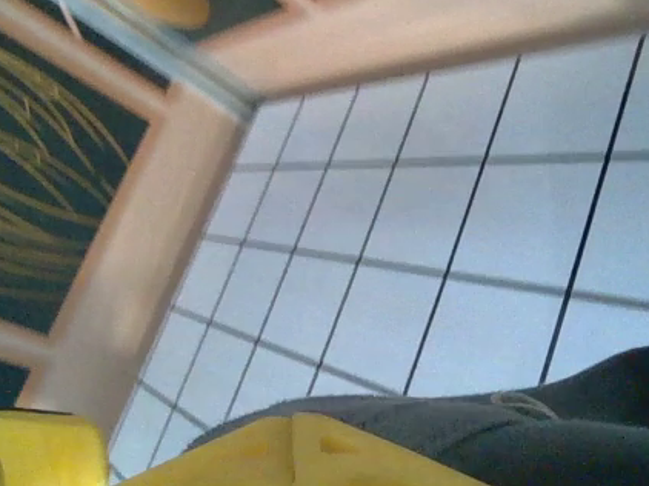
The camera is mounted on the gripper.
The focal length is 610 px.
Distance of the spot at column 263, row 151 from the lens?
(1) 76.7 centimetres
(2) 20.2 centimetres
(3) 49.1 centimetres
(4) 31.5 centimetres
(1)
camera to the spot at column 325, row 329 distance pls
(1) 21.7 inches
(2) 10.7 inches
(1)
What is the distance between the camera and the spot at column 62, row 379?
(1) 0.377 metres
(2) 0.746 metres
(2)
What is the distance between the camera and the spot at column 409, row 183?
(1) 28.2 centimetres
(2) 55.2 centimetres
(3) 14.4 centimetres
(2)
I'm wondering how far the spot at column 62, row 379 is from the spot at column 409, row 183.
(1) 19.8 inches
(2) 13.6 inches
(1)
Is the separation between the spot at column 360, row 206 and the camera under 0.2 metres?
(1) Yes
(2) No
(2)
